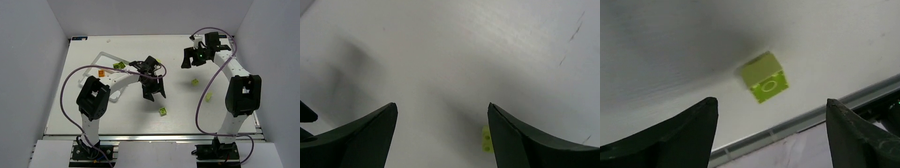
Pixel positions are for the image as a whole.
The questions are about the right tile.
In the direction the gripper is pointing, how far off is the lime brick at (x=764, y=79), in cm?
4.4
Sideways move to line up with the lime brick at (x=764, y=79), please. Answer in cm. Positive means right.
-0.7
